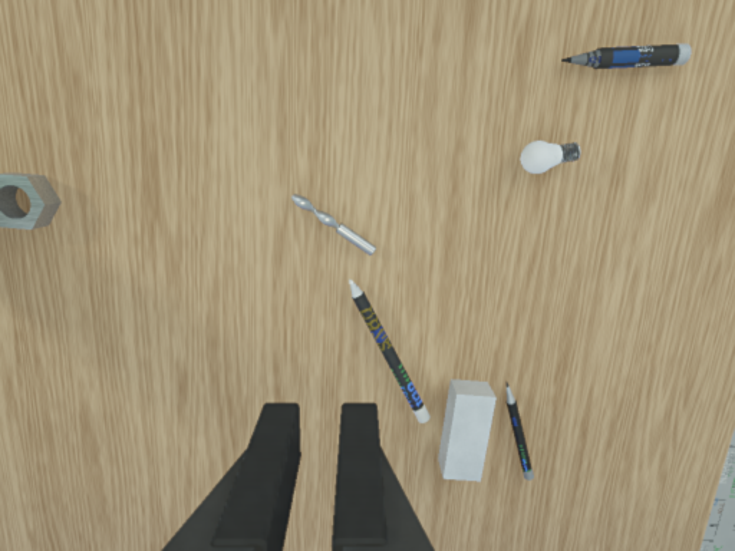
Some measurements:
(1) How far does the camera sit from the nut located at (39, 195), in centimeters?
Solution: 33.7
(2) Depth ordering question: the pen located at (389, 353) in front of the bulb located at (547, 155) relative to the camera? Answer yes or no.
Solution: No
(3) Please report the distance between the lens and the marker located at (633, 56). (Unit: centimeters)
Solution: 32.7
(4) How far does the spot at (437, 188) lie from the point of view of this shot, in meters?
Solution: 0.361
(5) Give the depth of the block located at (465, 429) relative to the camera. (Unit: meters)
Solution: 0.386
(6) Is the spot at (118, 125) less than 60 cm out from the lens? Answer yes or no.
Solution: Yes
